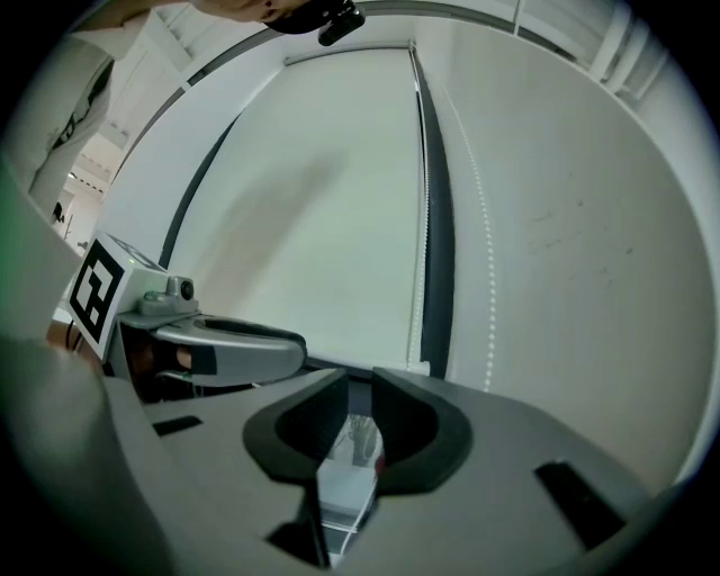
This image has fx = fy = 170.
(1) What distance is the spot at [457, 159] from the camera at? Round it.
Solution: 22 cm
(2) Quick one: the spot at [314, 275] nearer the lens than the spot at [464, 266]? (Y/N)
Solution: N
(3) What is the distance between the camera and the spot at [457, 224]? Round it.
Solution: 22 cm
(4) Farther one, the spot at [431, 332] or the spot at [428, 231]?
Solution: the spot at [428, 231]
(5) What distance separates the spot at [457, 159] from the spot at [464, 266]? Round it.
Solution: 19 cm
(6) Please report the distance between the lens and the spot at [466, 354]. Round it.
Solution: 16 cm
